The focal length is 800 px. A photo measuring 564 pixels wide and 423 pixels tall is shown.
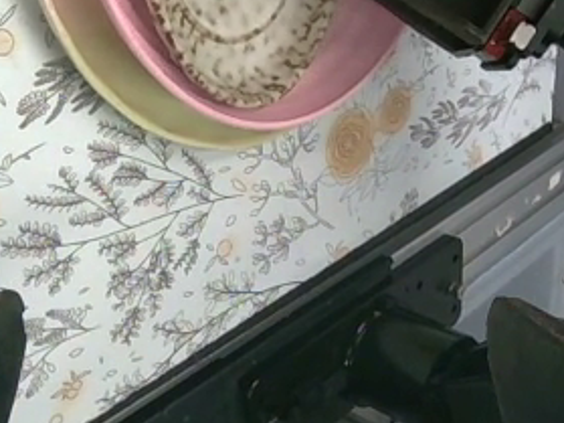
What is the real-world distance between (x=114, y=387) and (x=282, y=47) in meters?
0.17

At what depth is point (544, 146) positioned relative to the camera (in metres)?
0.60

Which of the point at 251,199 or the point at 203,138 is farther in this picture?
the point at 251,199

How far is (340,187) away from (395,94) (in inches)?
2.44

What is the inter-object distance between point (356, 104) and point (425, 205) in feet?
0.35

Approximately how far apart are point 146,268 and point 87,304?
3.2 cm

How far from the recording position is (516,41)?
0.30 metres

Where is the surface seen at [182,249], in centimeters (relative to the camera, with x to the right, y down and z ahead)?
(-4.5, 1.7, 35.8)

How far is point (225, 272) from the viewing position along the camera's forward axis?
383mm

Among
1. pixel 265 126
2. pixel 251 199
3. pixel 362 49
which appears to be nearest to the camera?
pixel 265 126

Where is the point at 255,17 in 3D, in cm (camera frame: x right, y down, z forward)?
(-1.1, -7.9, 32.6)

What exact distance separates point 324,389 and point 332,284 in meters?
0.06

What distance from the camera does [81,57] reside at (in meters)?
0.28

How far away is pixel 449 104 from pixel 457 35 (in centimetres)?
18.8

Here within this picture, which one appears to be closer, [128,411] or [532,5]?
[532,5]

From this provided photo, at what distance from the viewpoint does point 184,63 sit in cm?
29.3

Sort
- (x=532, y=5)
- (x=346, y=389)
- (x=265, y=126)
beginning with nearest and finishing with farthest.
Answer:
(x=532, y=5)
(x=265, y=126)
(x=346, y=389)

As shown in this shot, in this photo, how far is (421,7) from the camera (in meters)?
0.30

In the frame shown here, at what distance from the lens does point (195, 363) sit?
0.38m

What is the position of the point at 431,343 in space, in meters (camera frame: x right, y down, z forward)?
(0.082, 0.072, 0.436)

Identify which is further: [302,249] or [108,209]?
[302,249]

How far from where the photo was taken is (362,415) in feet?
1.65

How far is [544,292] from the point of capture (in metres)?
0.67
